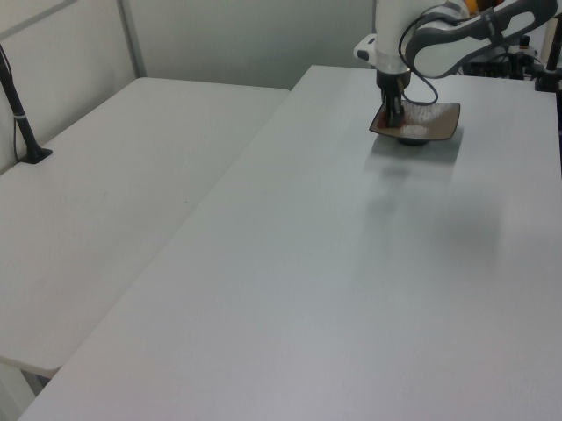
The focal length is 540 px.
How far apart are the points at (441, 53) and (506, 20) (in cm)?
11.5
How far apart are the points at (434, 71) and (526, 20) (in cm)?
16.9
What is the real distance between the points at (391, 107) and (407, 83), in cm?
8.0
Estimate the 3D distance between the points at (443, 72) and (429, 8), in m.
0.133
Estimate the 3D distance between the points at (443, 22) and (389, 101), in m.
0.259
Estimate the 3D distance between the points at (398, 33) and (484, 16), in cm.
17.8
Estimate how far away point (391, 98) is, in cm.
119.4
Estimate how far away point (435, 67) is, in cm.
98.1
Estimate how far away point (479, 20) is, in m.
0.921
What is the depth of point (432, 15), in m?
1.001
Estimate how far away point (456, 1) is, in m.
1.021
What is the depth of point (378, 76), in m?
1.176
